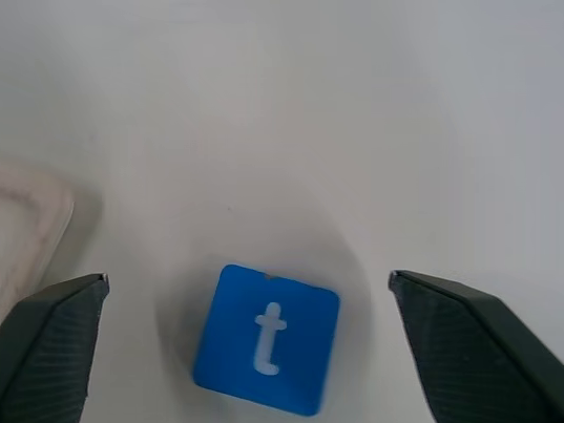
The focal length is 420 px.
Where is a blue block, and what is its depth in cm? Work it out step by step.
Pixel: (265, 349)
Edges: (206, 322), (329, 356)
Span in the image = √((329 - 206)² + (356 - 322)²) = 128 px
Actual span ≈ 3.5 cm
Distance from the camera = focal length × actual span / span in the image = 420 × 3.5 / 128 = 11.5 cm
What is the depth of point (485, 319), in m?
0.07
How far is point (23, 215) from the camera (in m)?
0.13
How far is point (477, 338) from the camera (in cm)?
6.9
